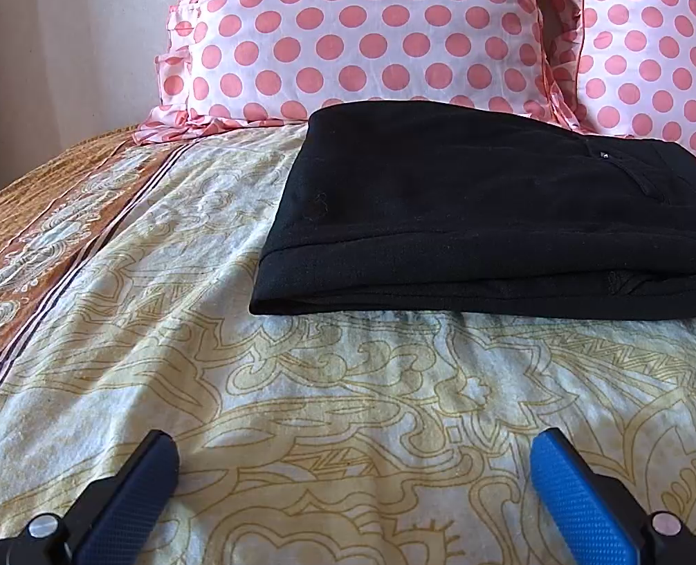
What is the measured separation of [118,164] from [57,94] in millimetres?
374

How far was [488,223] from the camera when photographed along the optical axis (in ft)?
0.58

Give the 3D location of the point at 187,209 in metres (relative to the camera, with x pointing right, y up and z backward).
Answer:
(-0.104, 0.049, -0.262)

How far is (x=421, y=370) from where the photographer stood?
14.1 centimetres

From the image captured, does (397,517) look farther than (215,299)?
No

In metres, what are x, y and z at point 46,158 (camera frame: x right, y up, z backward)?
(-0.546, 0.238, -0.608)

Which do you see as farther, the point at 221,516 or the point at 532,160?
the point at 532,160

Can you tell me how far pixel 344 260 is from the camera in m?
0.16

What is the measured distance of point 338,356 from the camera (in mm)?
147

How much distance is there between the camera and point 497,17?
385mm

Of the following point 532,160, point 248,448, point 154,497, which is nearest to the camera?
point 154,497

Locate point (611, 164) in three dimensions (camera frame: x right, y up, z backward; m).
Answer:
(0.178, 0.084, -0.241)

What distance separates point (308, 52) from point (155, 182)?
21.7cm

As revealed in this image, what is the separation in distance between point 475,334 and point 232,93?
15.74 inches

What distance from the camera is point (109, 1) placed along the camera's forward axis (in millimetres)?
470

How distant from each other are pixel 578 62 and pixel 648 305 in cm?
44.2

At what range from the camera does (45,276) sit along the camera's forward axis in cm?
20.1

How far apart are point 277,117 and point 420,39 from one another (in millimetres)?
176

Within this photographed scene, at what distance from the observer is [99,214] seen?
0.27m

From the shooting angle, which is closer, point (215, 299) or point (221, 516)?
point (221, 516)

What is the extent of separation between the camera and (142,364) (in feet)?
0.45

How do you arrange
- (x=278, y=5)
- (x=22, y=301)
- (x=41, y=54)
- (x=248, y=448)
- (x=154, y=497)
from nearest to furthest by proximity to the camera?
(x=154, y=497)
(x=248, y=448)
(x=22, y=301)
(x=278, y=5)
(x=41, y=54)

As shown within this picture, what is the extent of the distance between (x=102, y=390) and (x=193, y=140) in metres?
0.35
